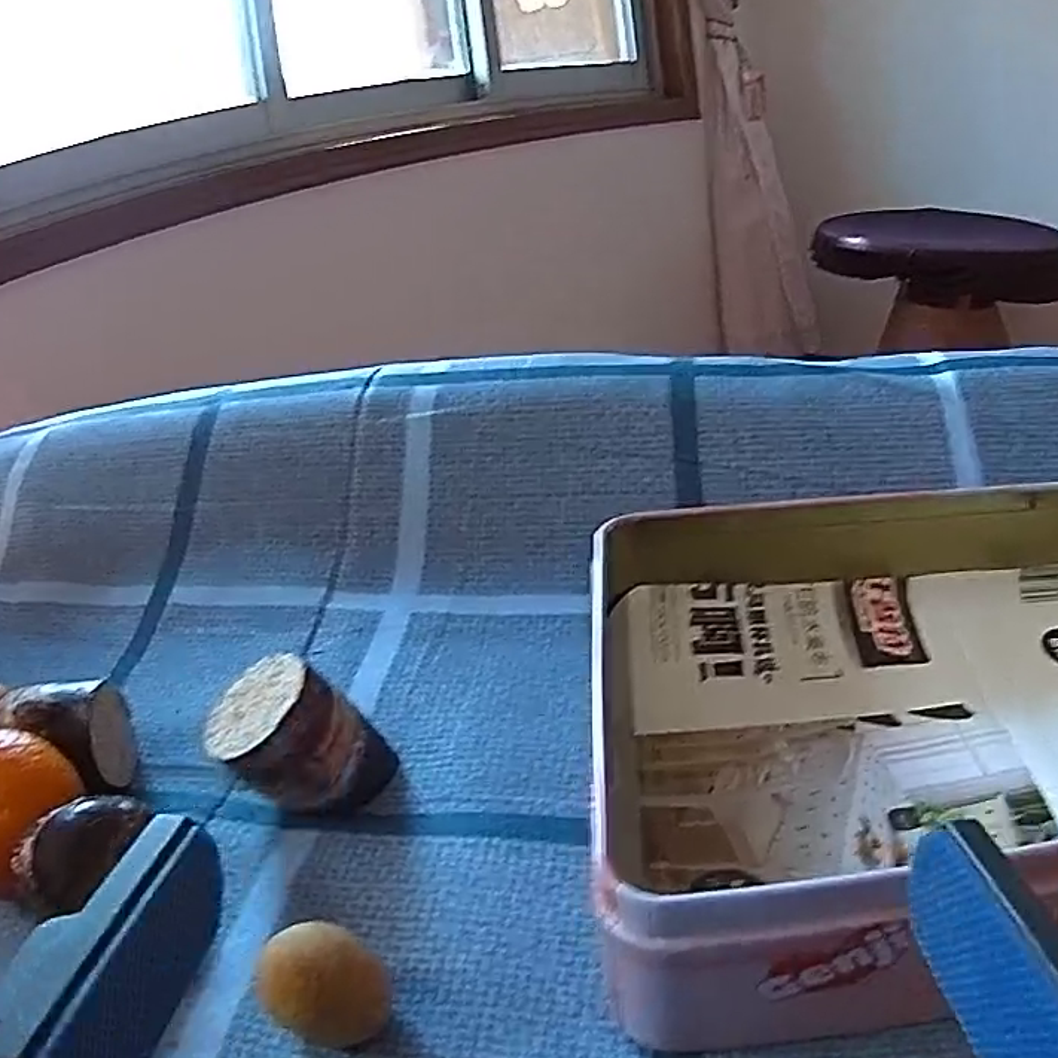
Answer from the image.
**If the cork-topped jar were nudged away from the picture's centre line, which way would it travel, left or right?
a. right
b. left**
b.

**To slide the cork-topped jar to the horizontal centre of the photo, which way should it move, left or right?
a. right
b. left**
a.

